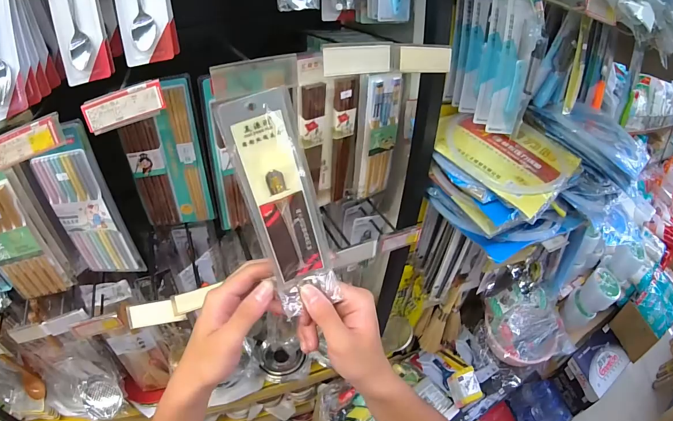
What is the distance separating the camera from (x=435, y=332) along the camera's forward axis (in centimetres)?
104.3

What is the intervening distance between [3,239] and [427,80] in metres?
0.714

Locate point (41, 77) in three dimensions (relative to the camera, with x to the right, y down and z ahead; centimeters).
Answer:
(-33.1, -17.0, 28.3)

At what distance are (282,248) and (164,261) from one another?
0.544 m

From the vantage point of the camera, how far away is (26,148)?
0.927 ft

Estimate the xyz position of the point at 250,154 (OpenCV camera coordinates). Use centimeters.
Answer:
(-6.5, -4.4, 26.5)

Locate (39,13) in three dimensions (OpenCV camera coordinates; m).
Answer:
(-0.340, -0.258, 0.264)

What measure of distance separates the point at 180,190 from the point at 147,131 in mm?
142

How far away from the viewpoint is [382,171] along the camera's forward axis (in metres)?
0.685

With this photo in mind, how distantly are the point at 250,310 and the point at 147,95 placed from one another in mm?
254

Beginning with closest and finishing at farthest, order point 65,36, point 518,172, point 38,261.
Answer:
1. point 65,36
2. point 38,261
3. point 518,172

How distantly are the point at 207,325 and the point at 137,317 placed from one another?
0.972ft

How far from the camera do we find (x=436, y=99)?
0.532 meters

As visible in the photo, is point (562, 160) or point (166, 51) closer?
point (166, 51)

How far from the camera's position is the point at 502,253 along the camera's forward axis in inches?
21.63

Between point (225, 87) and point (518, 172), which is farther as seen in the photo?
point (518, 172)

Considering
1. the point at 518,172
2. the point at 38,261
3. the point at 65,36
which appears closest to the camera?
the point at 65,36

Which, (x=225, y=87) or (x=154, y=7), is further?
(x=225, y=87)

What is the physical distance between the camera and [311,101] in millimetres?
513

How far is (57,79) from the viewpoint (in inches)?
12.46

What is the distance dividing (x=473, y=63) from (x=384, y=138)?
23.2 cm

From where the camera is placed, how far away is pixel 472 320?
1236 millimetres

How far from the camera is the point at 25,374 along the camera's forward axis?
0.598m
